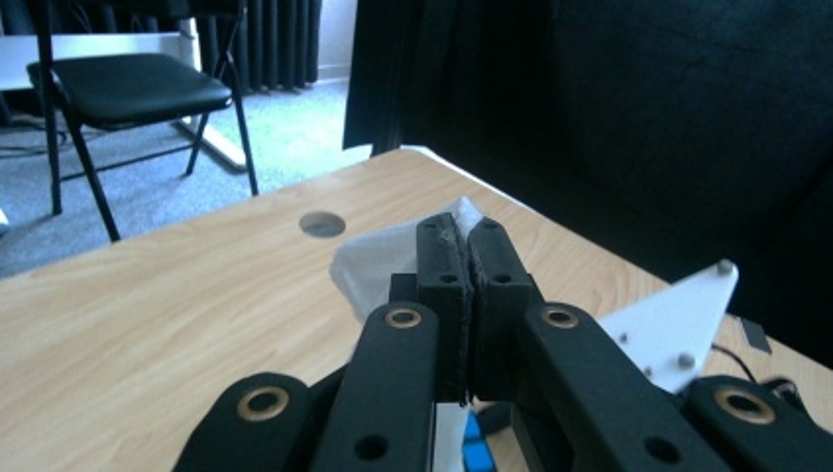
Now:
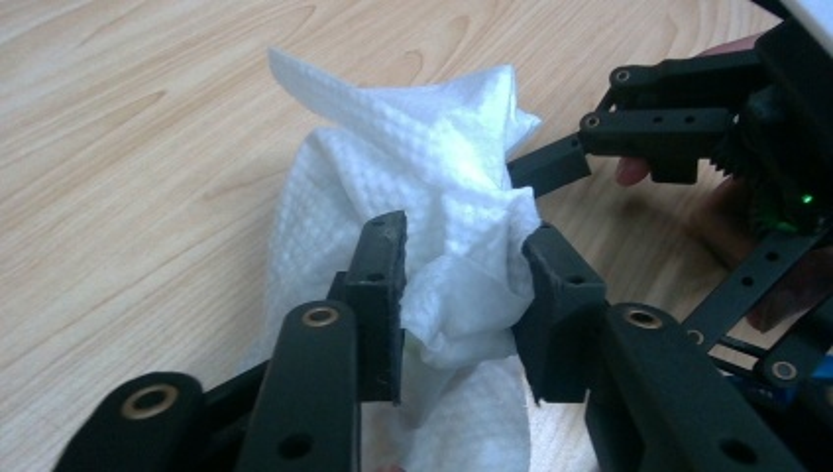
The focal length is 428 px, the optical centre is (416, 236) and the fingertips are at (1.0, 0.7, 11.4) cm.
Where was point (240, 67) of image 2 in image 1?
[320, 334]
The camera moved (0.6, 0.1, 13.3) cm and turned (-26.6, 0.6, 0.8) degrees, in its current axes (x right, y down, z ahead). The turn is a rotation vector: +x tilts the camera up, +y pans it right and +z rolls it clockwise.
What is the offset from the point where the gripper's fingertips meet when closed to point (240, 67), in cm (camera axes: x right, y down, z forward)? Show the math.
In image 1: (320, 334)
Lens distortion: small
With the camera's turn undone = (320, 334) rotated by (26.6, -0.6, -0.8) degrees = (315, 133)
Disparity in x = 315 − 240 = 75 px
Pixels from centre = 315 − 416 = -101 px
Depth = (focal length × move right − pixels from centre × move ahead) / disparity = (428 × 0.6 − (-101) × 13.3) / 75 = (256.8 − (-1343.3)) / 75 = 1600.1 / 75 = 21.3 cm
Right of the camera = (x − centre x) × depth / focal length = (240 − 416) × 21.3 / 428 = -8.8 cm
Down from the camera = (y − centre y) × depth / focal length = (67 − 236) × 21.3 / 428 = -8.4 cm
From the fingertips = (right, down, depth) − fingertips = (-8.8, -8.4, 21.3) − (1.0, 0.7, 11.4) = (-9.8, -9.1, 9.9) cm
Between the fingers? no
